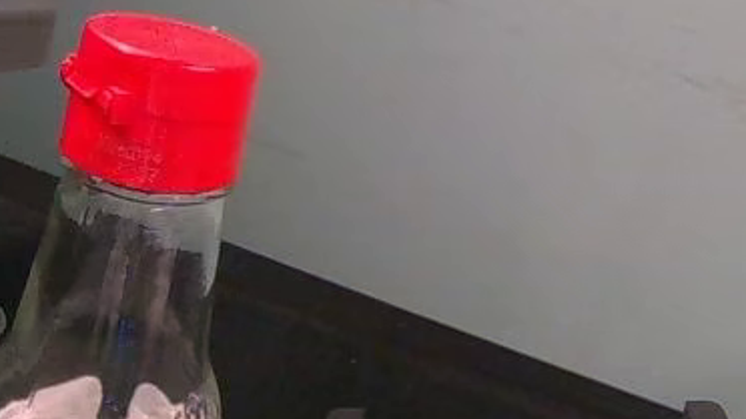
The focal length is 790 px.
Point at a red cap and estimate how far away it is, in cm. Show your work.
Pixel: (161, 87)
Opposite edges: (65, 85), (245, 123)
Span in pixels = sqrt((245 - 65)^2 + (123 - 85)^2) = 184 px
True span: about 2.8 cm
Depth = focal length * true span / span in pixels = 790 * 2.8 / 184 = 12.0 cm
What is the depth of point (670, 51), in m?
0.674
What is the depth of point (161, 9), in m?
0.731
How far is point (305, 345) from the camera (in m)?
0.370
